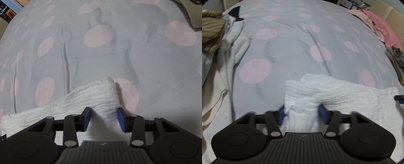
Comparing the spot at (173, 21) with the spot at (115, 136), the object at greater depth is the spot at (173, 21).
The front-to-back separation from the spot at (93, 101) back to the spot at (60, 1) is 25 centimetres.
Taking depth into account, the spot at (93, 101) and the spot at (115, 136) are 6 centimetres apart.
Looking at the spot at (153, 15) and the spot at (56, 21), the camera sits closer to the spot at (153, 15).
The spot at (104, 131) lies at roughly 14 centimetres from the camera.
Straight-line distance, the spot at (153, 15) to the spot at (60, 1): 42 centimetres.
